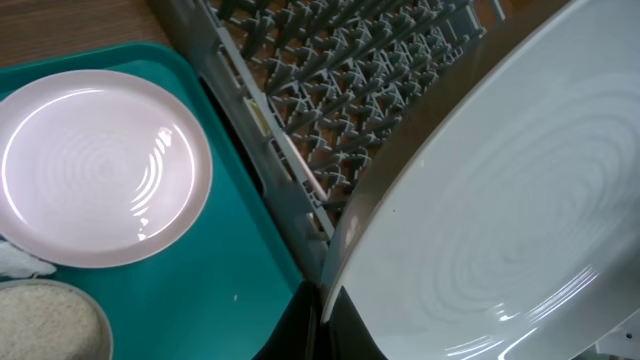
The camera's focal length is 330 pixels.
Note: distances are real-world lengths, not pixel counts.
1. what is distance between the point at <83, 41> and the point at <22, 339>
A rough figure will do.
approx 28 centimeters
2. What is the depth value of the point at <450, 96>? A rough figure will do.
I'd say 6 centimeters.
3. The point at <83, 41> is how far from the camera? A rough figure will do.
Somewhere near 32 centimeters.
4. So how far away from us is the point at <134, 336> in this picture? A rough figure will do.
Approximately 31 centimeters.
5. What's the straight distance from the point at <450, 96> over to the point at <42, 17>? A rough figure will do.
I get 41 centimeters.
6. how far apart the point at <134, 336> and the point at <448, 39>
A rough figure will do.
Close to 65 centimeters.
